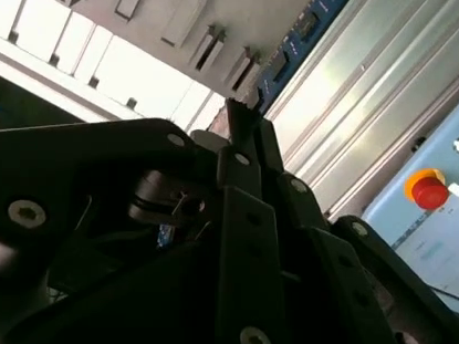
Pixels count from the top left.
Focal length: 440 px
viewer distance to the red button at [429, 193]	0.38 m.
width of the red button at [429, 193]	0.03 m.
